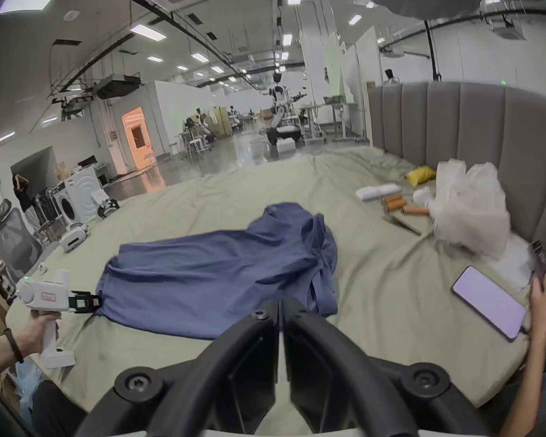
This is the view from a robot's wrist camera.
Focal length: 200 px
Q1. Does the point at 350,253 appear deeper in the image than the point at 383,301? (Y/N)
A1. Y

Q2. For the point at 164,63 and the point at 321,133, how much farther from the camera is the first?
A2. Close to 1027 millimetres.

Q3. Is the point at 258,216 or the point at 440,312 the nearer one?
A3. I'd say the point at 440,312.

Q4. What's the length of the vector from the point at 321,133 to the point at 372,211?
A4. Straight line: 4178 millimetres.

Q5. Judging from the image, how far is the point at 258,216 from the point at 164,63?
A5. Straight line: 8258 millimetres.

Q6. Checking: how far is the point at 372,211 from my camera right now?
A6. 484 millimetres.

